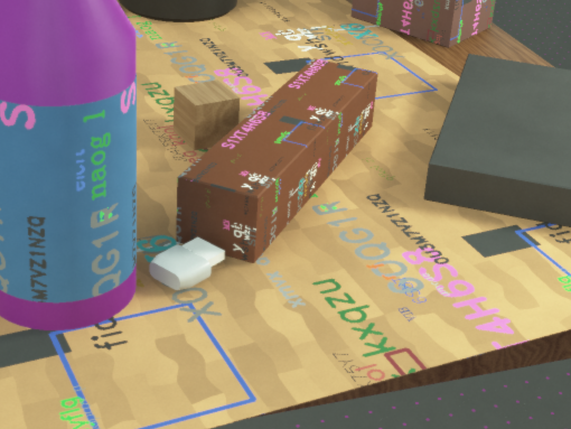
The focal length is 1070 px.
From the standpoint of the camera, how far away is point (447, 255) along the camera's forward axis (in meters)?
0.556

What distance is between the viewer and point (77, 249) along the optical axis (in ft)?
1.518

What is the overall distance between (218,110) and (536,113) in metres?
0.198

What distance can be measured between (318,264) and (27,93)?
18.2cm

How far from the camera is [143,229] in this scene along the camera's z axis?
0.560 meters

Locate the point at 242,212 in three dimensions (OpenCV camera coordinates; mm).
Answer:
(-21, -1, 526)

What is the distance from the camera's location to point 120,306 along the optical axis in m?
0.495

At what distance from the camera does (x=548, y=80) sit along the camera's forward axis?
0.712 m

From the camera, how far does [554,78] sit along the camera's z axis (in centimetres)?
71.4

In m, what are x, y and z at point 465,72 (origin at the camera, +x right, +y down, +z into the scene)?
(0.121, -0.096, 0.714)

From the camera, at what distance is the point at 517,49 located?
828 millimetres

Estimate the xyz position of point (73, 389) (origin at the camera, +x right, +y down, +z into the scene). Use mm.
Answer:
(-87, 72, 448)

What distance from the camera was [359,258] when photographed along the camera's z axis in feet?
1.801

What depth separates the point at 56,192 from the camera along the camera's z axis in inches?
17.56

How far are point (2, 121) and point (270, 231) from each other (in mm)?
163
